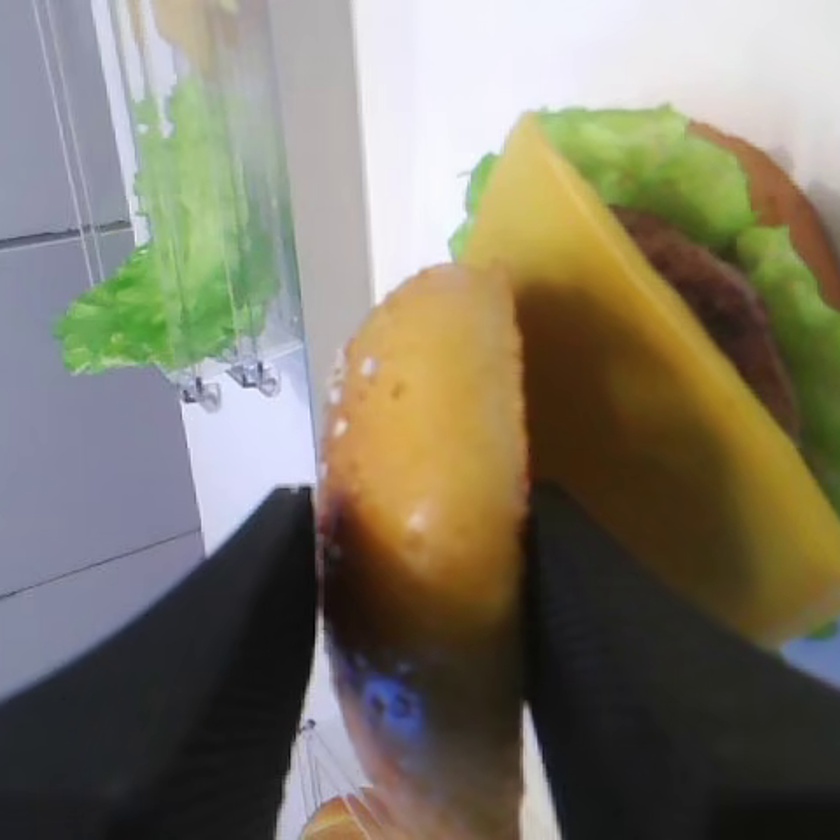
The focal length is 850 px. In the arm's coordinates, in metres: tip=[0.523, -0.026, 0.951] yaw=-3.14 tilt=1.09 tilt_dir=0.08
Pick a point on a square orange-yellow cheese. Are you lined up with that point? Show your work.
Square orange-yellow cheese: pixel (646, 438)
Going straight down, the gripper lands at: (654, 495)
Offset right in the image ≈ -0.003 m
Offset up in the image ≈ 0.009 m
Image right, in the arm's axes = (cos(yaw), sin(yaw)) = (cos(-3.14), sin(-3.14)) = (-1.000, -0.002)
Image up, in the arm's axes = (-sin(yaw), cos(yaw)) = (0.002, -1.000)
Move = offset right × image right + offset up × image up = -0.003 × (-1.000, -0.002) + 0.009 × (0.002, -1.000) = (0.003, -0.009) m
Goal = tip + move = (0.523, -0.026) + (0.003, -0.009) = (0.526, -0.035) m
Length of the move = √(0.003² + (-0.009)²) = 0.009 m
Lined up (within 0.02 m)? 0.009 < 0.02, so yes
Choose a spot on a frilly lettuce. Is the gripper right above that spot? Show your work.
Frilly lettuce: pixel (821, 349)
Going straight down, the gripper lands at: (654, 495)
Offset right in the image ≈ 0.006 m
Offset up in the image ≈ 0.023 m
Image right, in the arm's axes = (cos(yaw), sin(yaw)) = (cos(-3.14), sin(-3.14)) = (-1.000, -0.002)
Image up, in the arm's axes = (-sin(yaw), cos(yaw)) = (0.002, -1.000)
Move = offset right × image right + offset up × image up = 0.006 × (-1.000, -0.002) + 0.023 × (0.002, -1.000) = (-0.006, -0.023) m
Goal = tip + move = (0.523, -0.026) + (-0.006, -0.023) = (0.517, -0.049) m
Length of the move = √((-0.006)² + (-0.023)²) = 0.024 m
Lined up (within 0.02 m)? 0.024 ≥ 0.02, so no
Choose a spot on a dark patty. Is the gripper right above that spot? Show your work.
Dark patty: pixel (707, 298)
Going straight down, the gripper lands at: (654, 495)
Offset right in the image ≈ -0.004 m
Offset up in the image ≈ 0.031 m
Image right, in the arm's axes = (cos(yaw), sin(yaw)) = (cos(-3.14), sin(-3.14)) = (-1.000, -0.002)
Image up, in the arm's axes = (-sin(yaw), cos(yaw)) = (0.002, -1.000)
Move = offset right × image right + offset up × image up = -0.004 × (-1.000, -0.002) + 0.031 × (0.002, -1.000) = (0.004, -0.031) m
Goal = tip + move = (0.523, -0.026) + (0.004, -0.031) = (0.527, -0.057) m
Length of the move = √(0.004² + (-0.031)²) = 0.031 m
Lined up (within 0.02 m)? 0.031 ≥ 0.02, so no
